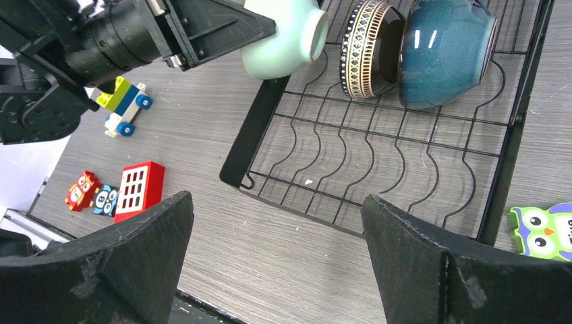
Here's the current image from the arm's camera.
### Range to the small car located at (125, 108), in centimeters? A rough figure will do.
The estimated depth of the small car located at (125, 108) from the camera is 55 cm.

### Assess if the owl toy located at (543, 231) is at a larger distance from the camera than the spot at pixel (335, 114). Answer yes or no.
No.

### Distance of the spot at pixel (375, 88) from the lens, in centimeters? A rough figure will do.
From the lens, the spot at pixel (375, 88) is about 33 cm away.

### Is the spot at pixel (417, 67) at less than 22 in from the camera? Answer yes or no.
Yes.

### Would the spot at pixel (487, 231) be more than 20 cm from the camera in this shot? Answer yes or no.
Yes.

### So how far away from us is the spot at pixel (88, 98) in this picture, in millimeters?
The depth of the spot at pixel (88, 98) is 294 mm.

